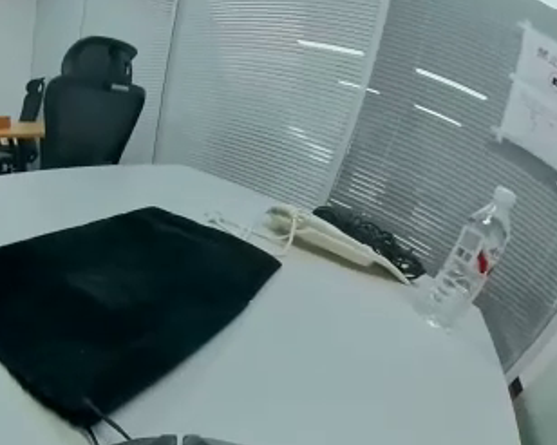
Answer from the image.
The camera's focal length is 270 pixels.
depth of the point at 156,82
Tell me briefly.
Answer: Looks like 157.6 centimetres.
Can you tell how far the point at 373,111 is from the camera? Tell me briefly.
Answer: 117.7 centimetres from the camera.
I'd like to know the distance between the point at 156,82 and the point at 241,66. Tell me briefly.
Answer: Approximately 59.0 centimetres.
